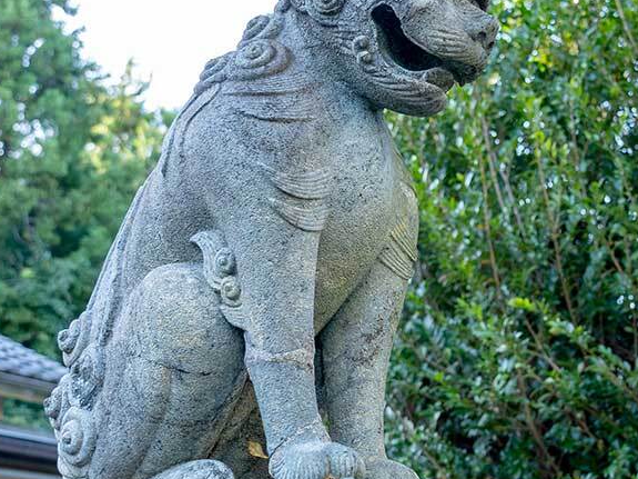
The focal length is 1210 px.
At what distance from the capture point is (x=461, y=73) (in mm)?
2858

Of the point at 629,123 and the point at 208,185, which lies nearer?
the point at 208,185

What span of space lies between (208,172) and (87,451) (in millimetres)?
723

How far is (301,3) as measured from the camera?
2.94m

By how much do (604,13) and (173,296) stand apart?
12.4ft

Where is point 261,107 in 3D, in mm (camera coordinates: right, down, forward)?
(-132, -304, 2796)

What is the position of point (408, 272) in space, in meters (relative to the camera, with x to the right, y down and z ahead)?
(0.22, 0.08, 3.01)

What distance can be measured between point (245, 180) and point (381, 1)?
52cm

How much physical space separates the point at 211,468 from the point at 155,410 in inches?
7.3

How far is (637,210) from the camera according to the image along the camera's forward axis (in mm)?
5244

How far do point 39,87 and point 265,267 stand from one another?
17893mm

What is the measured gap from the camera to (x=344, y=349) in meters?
2.91

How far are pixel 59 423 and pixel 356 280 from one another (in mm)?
826

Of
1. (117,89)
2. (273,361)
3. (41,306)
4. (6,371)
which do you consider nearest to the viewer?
(273,361)

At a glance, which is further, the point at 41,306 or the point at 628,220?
the point at 41,306

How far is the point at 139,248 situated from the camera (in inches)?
116

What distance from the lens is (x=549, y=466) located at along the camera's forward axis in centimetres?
561

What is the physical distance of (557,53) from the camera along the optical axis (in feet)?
19.8

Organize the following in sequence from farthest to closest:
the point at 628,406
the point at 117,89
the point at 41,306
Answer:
the point at 117,89 > the point at 41,306 > the point at 628,406

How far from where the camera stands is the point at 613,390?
17.2 feet

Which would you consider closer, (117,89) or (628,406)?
(628,406)

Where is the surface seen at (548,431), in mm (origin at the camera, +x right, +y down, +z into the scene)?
(1074, 898, 5645)

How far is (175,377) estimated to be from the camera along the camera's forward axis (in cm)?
275
